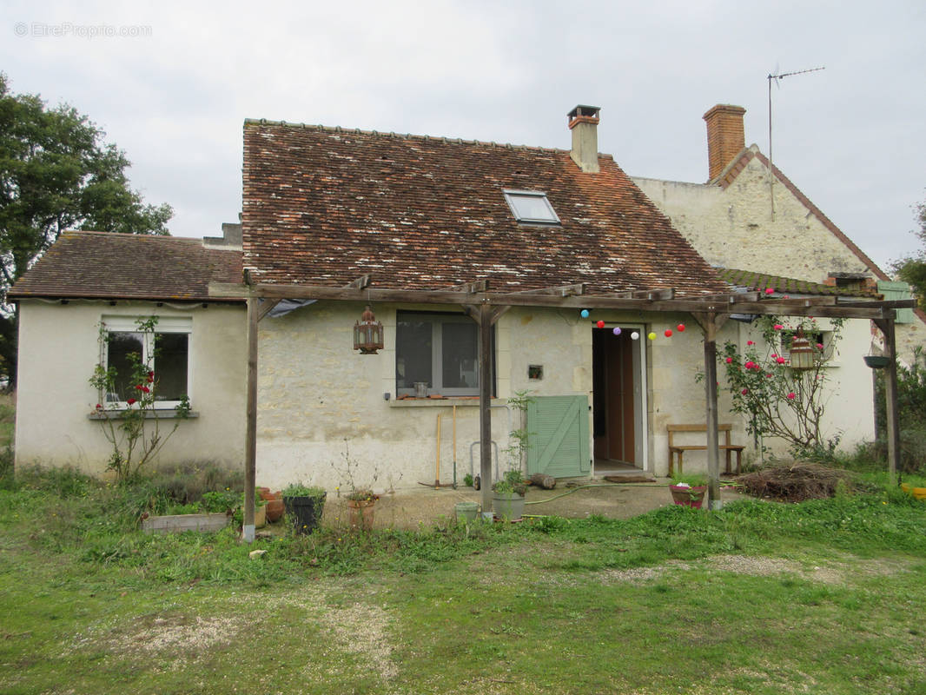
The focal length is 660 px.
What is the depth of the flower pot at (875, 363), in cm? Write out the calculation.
Edge pixels: (864, 361), (890, 361)
Real size ≈ 34.6 cm
Apparent size = 890 - 864 = 26 px
Depth = focal length * real size / apparent size = 660 * 34.6 / 26 = 878.3 cm
